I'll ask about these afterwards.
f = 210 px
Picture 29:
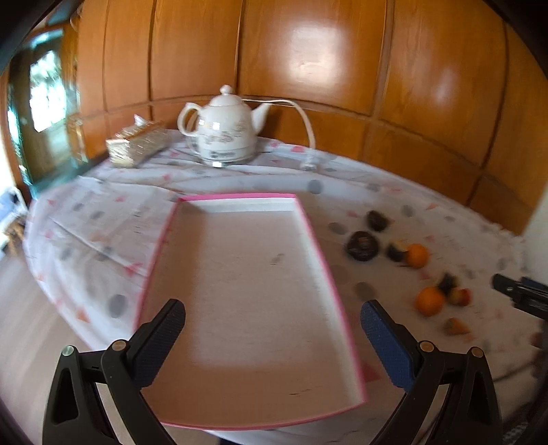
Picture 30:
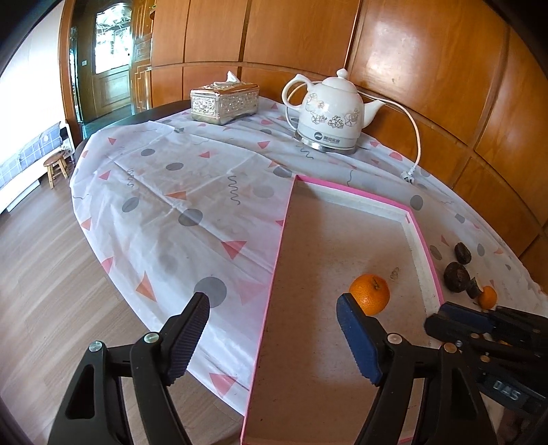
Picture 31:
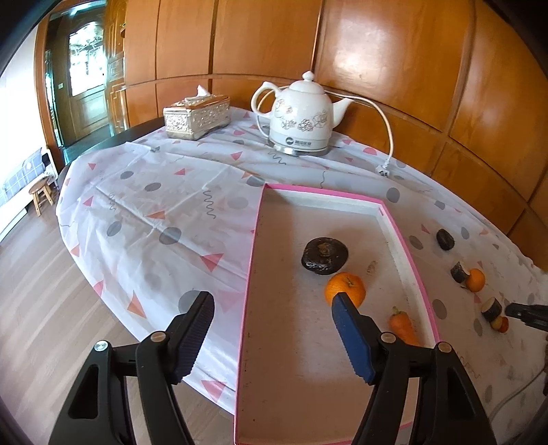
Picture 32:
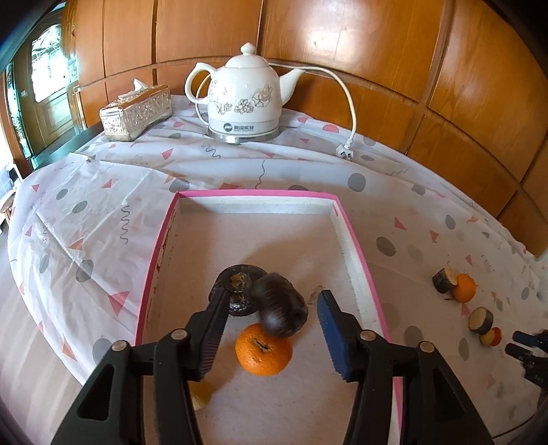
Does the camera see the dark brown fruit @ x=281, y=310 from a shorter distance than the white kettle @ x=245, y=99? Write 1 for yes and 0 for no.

1

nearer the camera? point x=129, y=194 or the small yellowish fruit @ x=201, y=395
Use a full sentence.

Of the two, point x=129, y=194 and the small yellowish fruit @ x=201, y=395, the one nearest the camera is the small yellowish fruit @ x=201, y=395.

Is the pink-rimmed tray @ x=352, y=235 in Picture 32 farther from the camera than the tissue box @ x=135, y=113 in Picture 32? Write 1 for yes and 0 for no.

0

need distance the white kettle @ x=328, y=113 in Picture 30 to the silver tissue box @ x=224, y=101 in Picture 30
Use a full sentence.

The straight-line distance between the white kettle @ x=328, y=113 in Picture 30 and the silver tissue box @ x=224, y=101 in Picture 30 is 25.3 centimeters.

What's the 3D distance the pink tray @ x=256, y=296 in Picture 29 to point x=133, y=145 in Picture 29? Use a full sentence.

From the pink tray @ x=256, y=296 in Picture 29 to point x=133, y=145 in Picture 29 it is 52.5 centimeters.

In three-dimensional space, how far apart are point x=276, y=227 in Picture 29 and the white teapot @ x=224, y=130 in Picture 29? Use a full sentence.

A straight line from point x=276, y=227 in Picture 29 to the white teapot @ x=224, y=130 in Picture 29 would be 26.9 centimeters long.

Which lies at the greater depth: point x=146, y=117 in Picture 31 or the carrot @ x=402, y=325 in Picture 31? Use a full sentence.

Looking at point x=146, y=117 in Picture 31 and the carrot @ x=402, y=325 in Picture 31, the one further back is point x=146, y=117 in Picture 31.

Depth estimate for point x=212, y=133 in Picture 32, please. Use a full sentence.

Point x=212, y=133 in Picture 32 lies at roughly 37.0 centimeters from the camera.

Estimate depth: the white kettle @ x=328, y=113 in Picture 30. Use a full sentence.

Along the camera's viewing axis, the white kettle @ x=328, y=113 in Picture 30 is 36.3 centimeters out.

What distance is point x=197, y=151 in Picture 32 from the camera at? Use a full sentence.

Looking through the camera, point x=197, y=151 in Picture 32 is about 32.0 centimeters away.

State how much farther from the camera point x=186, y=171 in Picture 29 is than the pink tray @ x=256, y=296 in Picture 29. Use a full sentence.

Along the depth axis, point x=186, y=171 in Picture 29 lies beyond the pink tray @ x=256, y=296 in Picture 29 by 20.6 centimeters.

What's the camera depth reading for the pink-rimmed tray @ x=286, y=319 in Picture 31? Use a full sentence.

The distance between the lens and the pink-rimmed tray @ x=286, y=319 in Picture 31 is 18.2 centimeters.

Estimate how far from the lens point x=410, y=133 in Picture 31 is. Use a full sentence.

Point x=410, y=133 in Picture 31 sits 40.4 centimeters from the camera.

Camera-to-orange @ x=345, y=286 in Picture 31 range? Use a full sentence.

The orange @ x=345, y=286 in Picture 31 is at a depth of 17.4 centimeters.

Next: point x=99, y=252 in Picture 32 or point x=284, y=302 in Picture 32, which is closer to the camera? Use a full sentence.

Comparing point x=99, y=252 in Picture 32 with point x=284, y=302 in Picture 32, the nearer to the camera is point x=284, y=302 in Picture 32.

